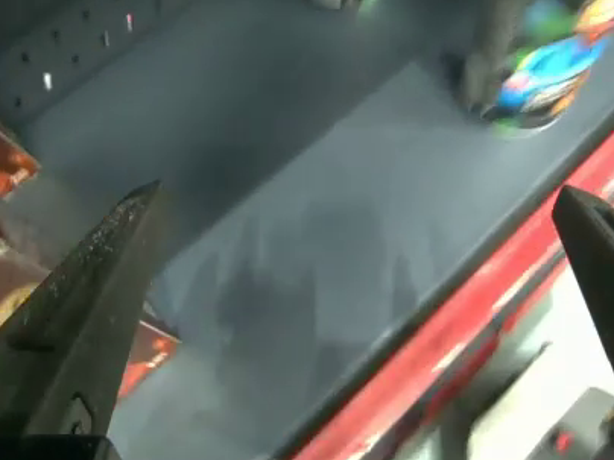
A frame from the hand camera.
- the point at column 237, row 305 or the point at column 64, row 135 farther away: point at column 64, row 135
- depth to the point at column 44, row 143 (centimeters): 35.3
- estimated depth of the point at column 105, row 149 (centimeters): 34.2
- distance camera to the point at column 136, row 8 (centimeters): 36.4
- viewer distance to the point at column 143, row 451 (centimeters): 25.8
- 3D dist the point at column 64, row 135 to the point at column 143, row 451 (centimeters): 22.0
